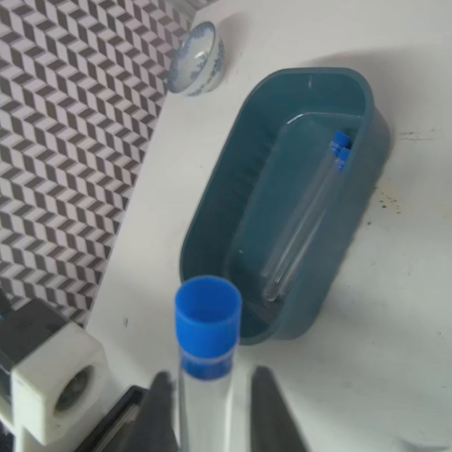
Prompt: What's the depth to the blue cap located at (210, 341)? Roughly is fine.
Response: I'd say 8 cm.

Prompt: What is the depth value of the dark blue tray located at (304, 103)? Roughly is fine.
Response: 40 cm or so.

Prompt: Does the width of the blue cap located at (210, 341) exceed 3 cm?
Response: No

